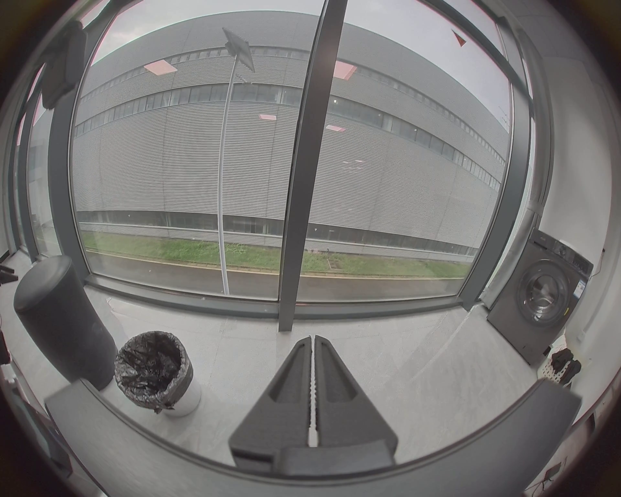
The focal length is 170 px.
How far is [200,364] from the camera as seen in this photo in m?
0.510

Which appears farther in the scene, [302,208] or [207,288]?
[207,288]

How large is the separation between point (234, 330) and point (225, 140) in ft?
2.659

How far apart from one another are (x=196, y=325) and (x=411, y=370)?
103.6 centimetres

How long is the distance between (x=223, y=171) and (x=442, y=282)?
59.16 inches

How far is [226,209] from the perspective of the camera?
643 millimetres

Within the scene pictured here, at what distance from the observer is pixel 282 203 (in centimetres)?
66.7

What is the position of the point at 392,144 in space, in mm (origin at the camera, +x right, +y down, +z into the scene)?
(359, -450, 601)

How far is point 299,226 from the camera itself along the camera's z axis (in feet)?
1.812

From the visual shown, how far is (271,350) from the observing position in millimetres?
649

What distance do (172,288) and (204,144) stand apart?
2.449 feet

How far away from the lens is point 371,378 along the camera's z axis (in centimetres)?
57.7

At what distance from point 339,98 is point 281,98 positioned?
221 mm

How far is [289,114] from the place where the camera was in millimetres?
527

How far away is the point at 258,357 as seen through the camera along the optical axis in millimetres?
609

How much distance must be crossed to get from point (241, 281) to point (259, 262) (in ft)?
0.486

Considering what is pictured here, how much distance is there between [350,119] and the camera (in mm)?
543

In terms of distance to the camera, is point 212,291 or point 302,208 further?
point 212,291

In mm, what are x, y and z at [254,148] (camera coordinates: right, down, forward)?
(-207, -385, 564)

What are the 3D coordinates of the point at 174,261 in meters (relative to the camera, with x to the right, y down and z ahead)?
(-0.665, 0.059, 0.694)
